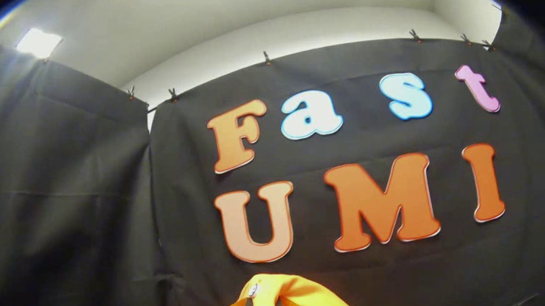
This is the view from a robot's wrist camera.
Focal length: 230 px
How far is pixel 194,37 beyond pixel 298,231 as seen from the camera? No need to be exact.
1202 mm.
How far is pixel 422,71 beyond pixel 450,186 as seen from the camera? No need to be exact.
190 mm.
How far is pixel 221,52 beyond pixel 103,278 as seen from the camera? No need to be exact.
1255 mm.
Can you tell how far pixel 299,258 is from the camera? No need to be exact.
703 mm.
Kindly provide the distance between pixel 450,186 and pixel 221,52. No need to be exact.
1869 mm.
